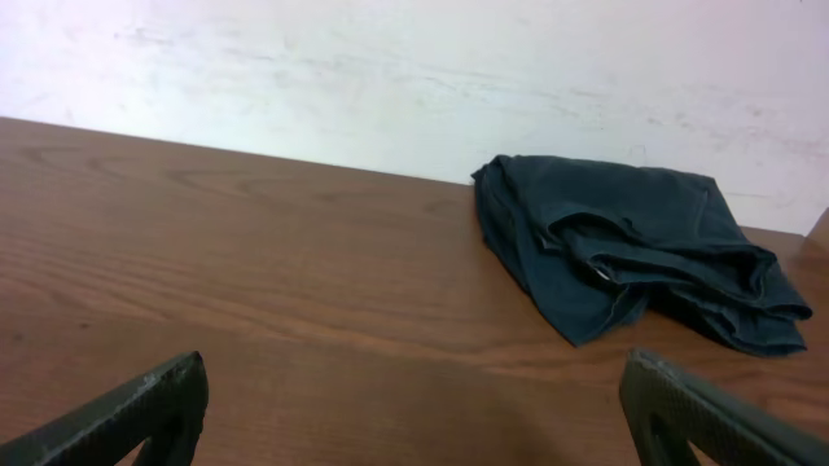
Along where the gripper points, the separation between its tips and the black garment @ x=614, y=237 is 27 centimeters.
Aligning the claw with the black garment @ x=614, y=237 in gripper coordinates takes 18 centimeters right and 9 centimeters down.
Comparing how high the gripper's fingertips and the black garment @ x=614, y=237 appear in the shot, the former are lower.
